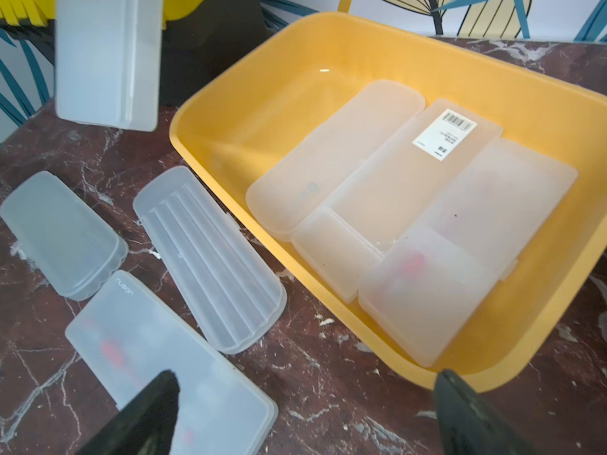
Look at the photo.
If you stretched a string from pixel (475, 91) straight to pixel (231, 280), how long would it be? 28cm
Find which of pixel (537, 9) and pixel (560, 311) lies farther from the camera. Pixel (537, 9)
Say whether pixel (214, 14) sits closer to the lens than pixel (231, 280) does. No
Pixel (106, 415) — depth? 25cm
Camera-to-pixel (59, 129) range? 48cm
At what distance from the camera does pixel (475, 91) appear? 28cm
